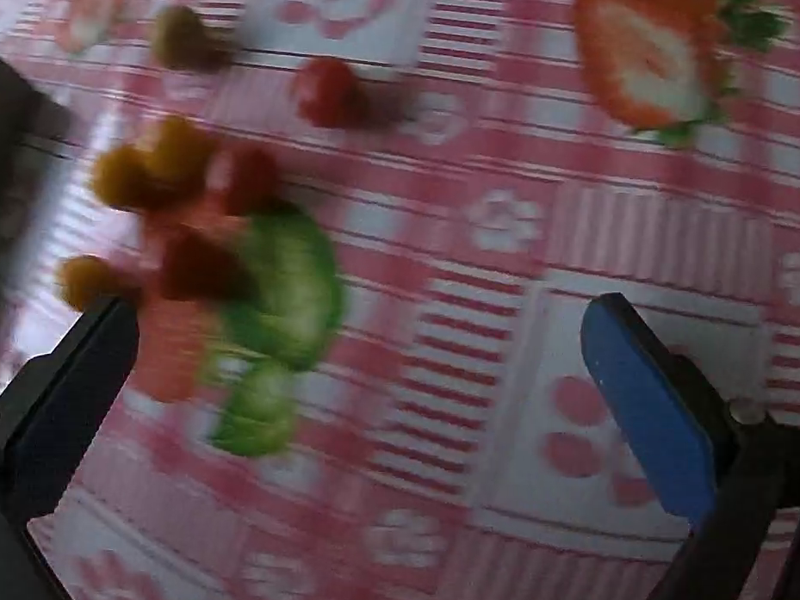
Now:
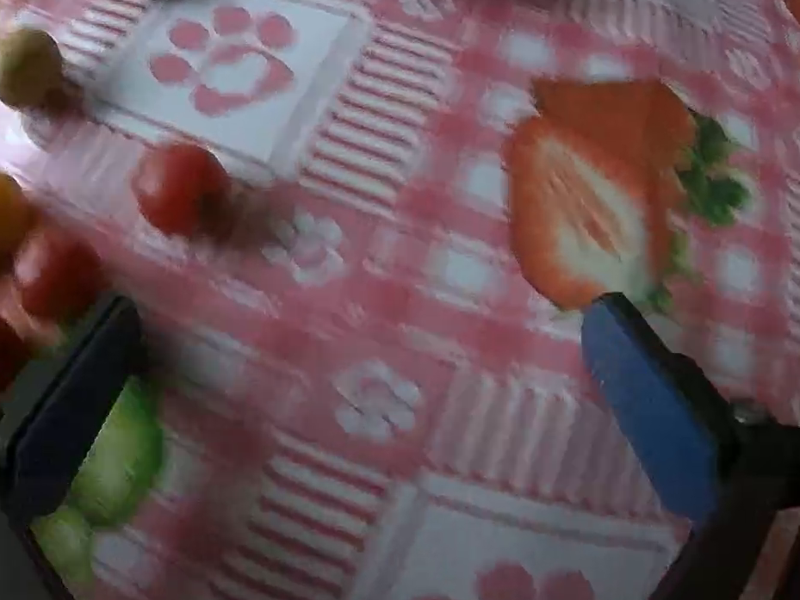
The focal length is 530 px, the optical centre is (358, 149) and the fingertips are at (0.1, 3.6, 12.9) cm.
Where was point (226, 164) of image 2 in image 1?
[358, 71]
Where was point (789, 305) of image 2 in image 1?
out of view
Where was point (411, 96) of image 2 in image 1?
out of view
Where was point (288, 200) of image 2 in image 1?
[410, 86]
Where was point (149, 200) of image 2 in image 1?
[306, 108]
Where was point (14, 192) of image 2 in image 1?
[192, 131]
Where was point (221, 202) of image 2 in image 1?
[361, 99]
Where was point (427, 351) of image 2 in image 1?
[537, 176]
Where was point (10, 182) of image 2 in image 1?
[187, 125]
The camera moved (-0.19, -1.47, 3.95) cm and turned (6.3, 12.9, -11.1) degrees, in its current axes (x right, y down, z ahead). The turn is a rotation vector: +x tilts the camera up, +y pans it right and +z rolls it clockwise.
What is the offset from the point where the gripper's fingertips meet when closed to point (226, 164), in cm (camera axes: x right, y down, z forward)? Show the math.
Match in image 1: (358, 71)
Lens distortion: small
Corrected for the turn = (358, 71) rotated by (-6.3, -12.9, 11.1) degrees = (248, 118)
Parallax in y = 118 − 164 = -46 px
Pixels from centre = 118 − 149 = -31 px
Depth = (focal length × move down − pixels from centre × move ahead) / parallax = (530 × (-1.47) − (-31) × 3.95) / (-46) = (-779.1 − (-122.45)) / (-46) = -656.65 / (-46) = 14.3 cm
Right of the camera = (x − centre x) × depth / focal length = (226 − 358) × 14.3 / 530 = -3.6 cm
Down from the camera = (y − centre y) × depth / focal length = (164 − 149) × 14.3 / 530 = 0.4 cm
From the fingertips = (right, down, depth) − fingertips = (-3.6, 0.4, 14.3) − (0.1, 3.6, 12.9) = (-3.7, -3.2, 1.4) cm
Between the fingers? no
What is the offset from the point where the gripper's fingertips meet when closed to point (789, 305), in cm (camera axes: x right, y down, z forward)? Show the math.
Match in image 1: out of view, so can't triangulate
Depth ≈ 11.3 cm
Right of the camera ≈ 12.8 cm
Down from the camera ≈ 4.6 cm
From the fingertips = (right, down, depth) − fingertips = (12.8, 4.6, 11.3) − (0.1, 3.6, 12.9) = (12.7, 1.0, -1.6) cm
Between the fingers? no
